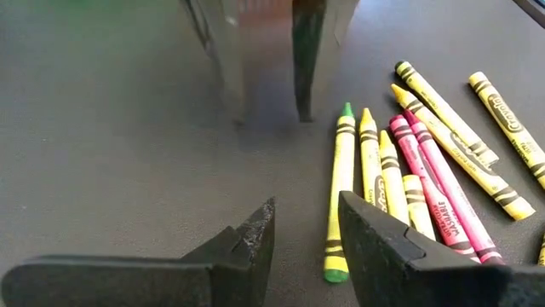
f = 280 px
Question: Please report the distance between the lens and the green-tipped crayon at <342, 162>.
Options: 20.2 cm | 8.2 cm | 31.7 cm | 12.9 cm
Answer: 12.9 cm

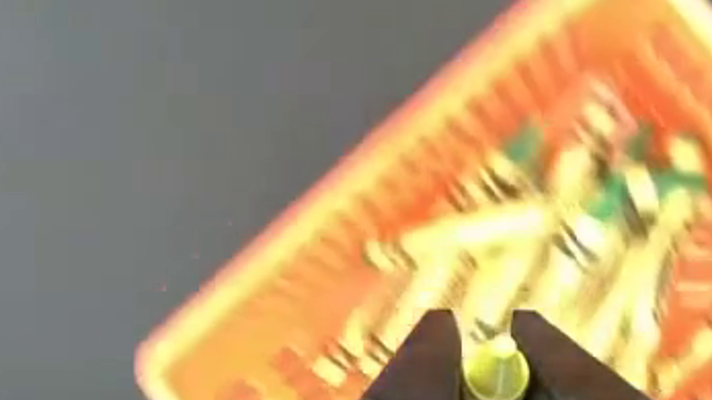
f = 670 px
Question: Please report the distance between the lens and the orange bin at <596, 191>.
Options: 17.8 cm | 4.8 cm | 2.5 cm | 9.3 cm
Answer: 17.8 cm

